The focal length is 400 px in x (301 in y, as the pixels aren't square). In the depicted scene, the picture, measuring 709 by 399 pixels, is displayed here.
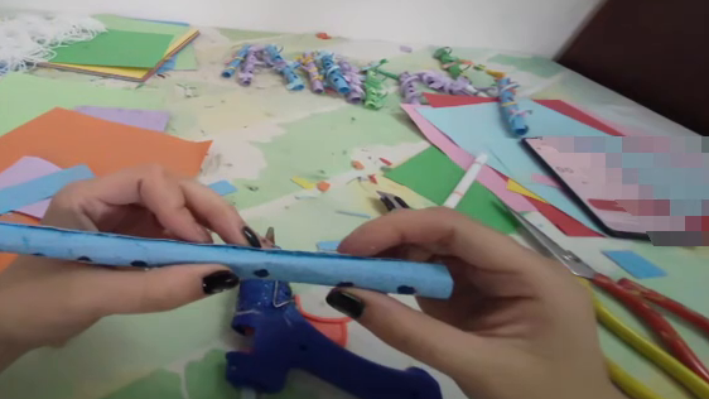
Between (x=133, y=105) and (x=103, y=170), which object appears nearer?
(x=103, y=170)

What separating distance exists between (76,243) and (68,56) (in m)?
0.532

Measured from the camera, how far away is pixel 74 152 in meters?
0.332

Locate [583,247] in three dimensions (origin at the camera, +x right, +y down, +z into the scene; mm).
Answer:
(176, 42, 448)

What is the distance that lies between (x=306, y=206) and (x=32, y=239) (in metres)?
0.261

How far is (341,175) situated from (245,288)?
0.197 meters

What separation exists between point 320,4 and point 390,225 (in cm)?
76.3

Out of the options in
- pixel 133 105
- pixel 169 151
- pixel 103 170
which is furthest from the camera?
pixel 133 105

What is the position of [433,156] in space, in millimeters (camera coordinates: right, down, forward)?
(84, -65, 501)

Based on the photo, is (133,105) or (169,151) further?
(133,105)

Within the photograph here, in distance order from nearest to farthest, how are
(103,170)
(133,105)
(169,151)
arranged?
(103,170), (169,151), (133,105)

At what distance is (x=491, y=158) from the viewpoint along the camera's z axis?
52.4 centimetres

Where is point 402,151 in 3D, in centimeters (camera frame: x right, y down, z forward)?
(5.3, -7.1, 49.4)

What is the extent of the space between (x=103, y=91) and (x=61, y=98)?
0.056m

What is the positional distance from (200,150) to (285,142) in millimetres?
99

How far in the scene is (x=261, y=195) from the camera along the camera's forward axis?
0.372 meters

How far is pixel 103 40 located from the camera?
0.523 m

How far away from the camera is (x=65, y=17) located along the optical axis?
491 mm

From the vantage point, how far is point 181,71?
52.2 centimetres

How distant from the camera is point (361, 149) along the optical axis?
0.474 meters

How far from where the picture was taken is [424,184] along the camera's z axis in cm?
45.0

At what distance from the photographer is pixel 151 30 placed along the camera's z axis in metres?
0.604
